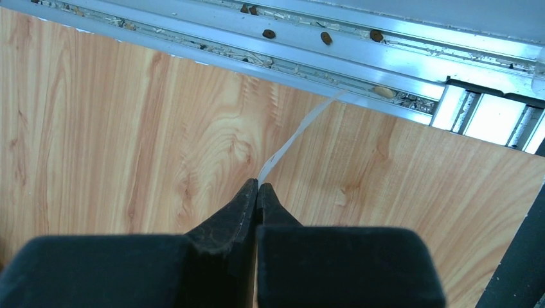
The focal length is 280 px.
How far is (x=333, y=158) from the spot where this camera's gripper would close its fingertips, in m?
0.054

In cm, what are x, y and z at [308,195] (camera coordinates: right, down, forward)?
(2.6, 2.9, 18.3)

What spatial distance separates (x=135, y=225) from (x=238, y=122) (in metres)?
0.144

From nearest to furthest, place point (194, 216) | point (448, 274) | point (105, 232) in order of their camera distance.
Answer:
point (448, 274)
point (194, 216)
point (105, 232)

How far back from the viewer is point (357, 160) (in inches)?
6.61

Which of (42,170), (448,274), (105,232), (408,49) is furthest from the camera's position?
(42,170)

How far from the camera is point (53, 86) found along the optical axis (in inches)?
10.48

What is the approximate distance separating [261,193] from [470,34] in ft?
0.587

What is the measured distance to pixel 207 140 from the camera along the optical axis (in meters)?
0.207

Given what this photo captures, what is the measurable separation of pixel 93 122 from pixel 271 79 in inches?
6.86

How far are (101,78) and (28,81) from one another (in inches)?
4.20

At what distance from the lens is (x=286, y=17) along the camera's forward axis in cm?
22.6

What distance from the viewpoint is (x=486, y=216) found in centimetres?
14.6

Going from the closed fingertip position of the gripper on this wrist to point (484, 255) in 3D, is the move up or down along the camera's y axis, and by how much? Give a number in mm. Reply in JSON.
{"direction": "down", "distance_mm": 38}

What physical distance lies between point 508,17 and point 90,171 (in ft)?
1.152

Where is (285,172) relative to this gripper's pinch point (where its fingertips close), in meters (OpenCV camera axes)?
(0.016, -0.005, 0.038)

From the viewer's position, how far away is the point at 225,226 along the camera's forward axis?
0.083m

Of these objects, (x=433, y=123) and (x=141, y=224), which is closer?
(x=433, y=123)

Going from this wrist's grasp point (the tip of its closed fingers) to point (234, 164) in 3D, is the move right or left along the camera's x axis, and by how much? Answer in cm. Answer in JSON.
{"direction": "left", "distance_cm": 2.0}

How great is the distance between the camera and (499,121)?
0.155 meters

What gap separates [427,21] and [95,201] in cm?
32.2

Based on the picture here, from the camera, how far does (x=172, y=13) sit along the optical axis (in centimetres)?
25.9

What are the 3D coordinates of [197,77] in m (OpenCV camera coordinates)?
(-0.053, -0.055, 0.203)

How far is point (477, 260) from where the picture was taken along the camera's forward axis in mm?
151

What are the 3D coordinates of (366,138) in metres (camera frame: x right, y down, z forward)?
(0.058, -0.008, 0.164)

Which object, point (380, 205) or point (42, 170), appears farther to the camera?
point (42, 170)

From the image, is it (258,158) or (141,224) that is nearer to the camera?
(258,158)
